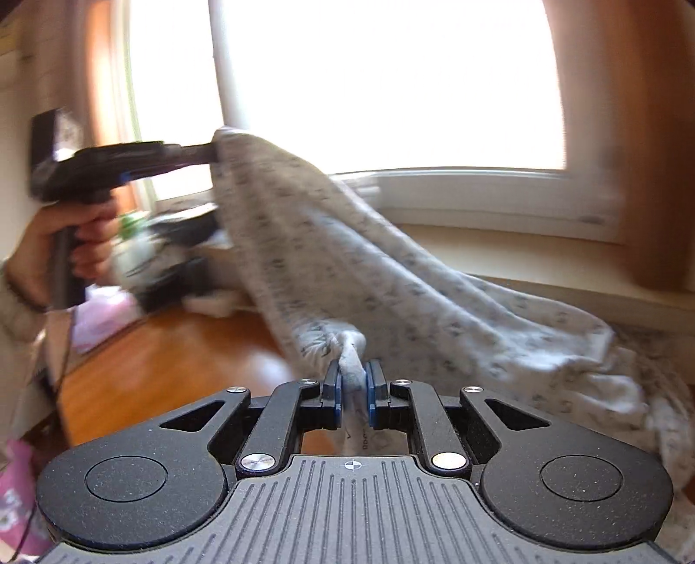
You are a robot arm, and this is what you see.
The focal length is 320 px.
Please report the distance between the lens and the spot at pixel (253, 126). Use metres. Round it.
0.49 m
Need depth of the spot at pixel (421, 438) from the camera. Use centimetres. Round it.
7 cm
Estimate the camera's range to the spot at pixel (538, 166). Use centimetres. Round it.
29 cm
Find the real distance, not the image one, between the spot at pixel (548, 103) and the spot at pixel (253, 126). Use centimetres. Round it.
46 cm
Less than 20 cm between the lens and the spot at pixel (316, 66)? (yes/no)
No
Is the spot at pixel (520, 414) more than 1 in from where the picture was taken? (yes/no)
Yes
